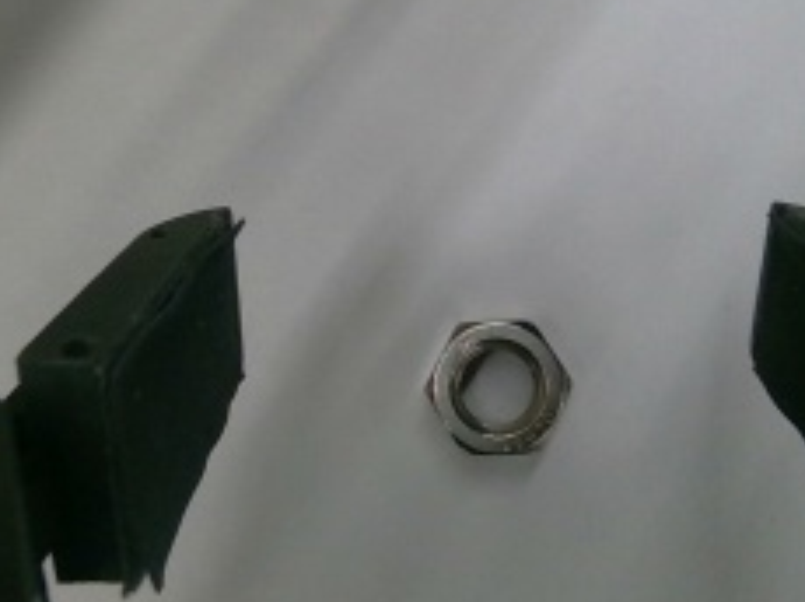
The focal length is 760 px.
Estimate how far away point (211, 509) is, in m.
0.129
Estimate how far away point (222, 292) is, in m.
0.090
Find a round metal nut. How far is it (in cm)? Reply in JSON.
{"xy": [495, 337], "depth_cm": 12.5}
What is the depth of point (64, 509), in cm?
6.5
